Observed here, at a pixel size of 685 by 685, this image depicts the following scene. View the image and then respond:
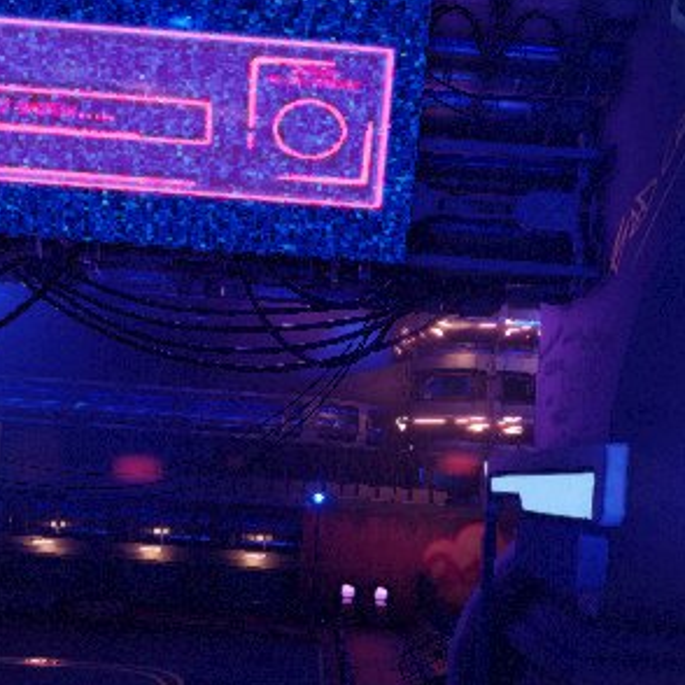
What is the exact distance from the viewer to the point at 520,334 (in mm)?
36919

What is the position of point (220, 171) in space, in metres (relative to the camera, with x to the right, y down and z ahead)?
(-2.19, -2.88, 13.83)

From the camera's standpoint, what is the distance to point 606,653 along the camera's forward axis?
11984 millimetres

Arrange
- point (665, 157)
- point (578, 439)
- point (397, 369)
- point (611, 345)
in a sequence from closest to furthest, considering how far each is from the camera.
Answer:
point (665, 157), point (611, 345), point (578, 439), point (397, 369)

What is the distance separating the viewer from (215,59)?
13.6m

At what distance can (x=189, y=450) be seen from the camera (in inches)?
1443

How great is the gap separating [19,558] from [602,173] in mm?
31900

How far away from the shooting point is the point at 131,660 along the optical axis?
981 inches

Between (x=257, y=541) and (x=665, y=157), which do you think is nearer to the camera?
(x=665, y=157)

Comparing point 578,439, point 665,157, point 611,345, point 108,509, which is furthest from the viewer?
point 108,509

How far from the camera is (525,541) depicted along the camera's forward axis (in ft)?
33.2

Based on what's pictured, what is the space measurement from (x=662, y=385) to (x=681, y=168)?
356 centimetres

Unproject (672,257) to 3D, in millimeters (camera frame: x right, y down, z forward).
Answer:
(5071, -1183, 12060)

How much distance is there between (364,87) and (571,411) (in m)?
7.28

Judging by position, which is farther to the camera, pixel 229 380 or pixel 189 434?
pixel 229 380

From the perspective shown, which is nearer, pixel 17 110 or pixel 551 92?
pixel 17 110

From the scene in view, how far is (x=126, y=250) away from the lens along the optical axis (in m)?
15.0

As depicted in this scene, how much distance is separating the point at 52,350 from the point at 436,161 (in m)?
38.3

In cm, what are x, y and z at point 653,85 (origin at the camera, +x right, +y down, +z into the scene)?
(509, -406, 1333)

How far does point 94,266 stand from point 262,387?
2992 centimetres

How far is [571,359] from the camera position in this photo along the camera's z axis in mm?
15587

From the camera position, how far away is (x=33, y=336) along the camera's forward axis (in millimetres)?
48089

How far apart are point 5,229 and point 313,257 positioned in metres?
5.59
